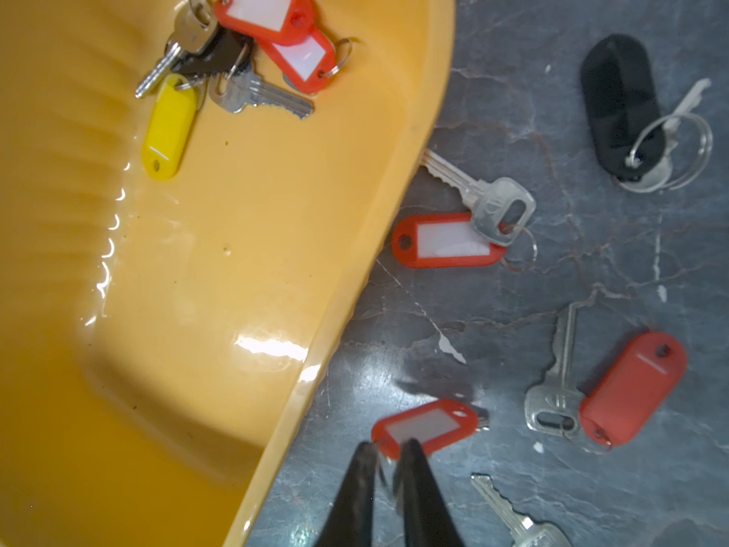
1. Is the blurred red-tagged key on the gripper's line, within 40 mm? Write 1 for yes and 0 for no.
1
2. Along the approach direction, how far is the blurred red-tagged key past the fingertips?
20 mm
